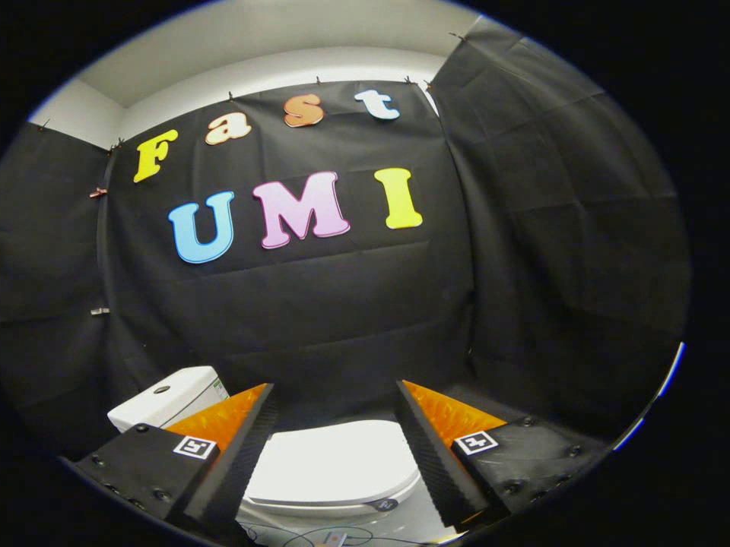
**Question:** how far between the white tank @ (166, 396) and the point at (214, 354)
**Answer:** About 586 millimeters

